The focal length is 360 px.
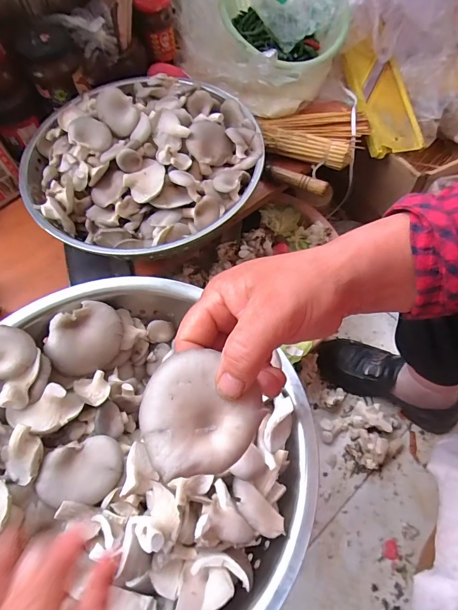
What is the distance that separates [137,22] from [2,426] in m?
0.636

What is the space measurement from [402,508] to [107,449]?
19.80 inches

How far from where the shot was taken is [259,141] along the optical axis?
1.635 feet

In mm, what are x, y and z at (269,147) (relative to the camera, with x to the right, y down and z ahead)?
(67, -259, 595)

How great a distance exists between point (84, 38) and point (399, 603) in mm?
969

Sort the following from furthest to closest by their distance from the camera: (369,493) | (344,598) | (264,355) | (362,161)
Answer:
(362,161) > (369,493) > (344,598) > (264,355)

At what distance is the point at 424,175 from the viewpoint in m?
0.653

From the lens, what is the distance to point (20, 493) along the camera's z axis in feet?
1.129

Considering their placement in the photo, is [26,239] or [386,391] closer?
[26,239]

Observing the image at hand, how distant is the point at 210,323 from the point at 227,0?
637mm

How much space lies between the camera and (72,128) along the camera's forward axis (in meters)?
0.468

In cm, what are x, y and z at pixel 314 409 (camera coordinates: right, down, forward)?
(16.1, 19.8, 68.5)

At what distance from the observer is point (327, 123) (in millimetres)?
647

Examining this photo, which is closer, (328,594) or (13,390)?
(13,390)

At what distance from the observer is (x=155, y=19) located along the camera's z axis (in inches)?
23.83

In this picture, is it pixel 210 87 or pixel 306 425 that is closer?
pixel 306 425

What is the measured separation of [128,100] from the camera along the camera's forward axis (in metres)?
0.477

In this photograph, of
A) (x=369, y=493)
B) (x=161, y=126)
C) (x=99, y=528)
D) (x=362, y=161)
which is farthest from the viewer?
(x=362, y=161)

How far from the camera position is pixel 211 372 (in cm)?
21.6

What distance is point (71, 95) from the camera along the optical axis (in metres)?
0.574

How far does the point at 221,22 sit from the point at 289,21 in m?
0.113

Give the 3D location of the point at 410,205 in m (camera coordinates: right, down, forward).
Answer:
(0.120, -0.066, 0.240)

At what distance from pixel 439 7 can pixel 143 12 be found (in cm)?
50.3
